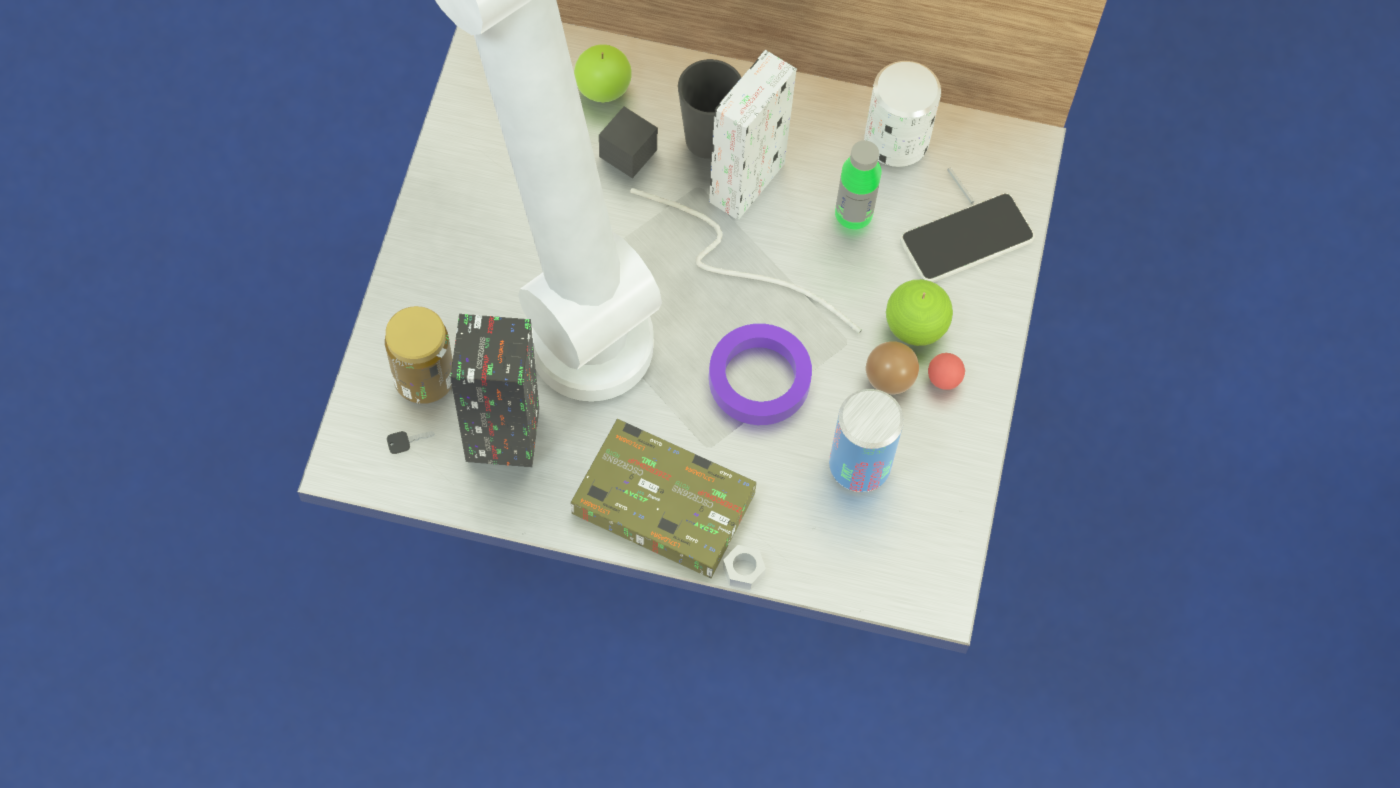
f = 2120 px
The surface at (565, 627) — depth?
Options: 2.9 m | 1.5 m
2.9 m

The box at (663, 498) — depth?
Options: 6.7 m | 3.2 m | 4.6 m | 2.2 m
2.2 m

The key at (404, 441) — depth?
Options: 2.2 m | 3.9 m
2.2 m

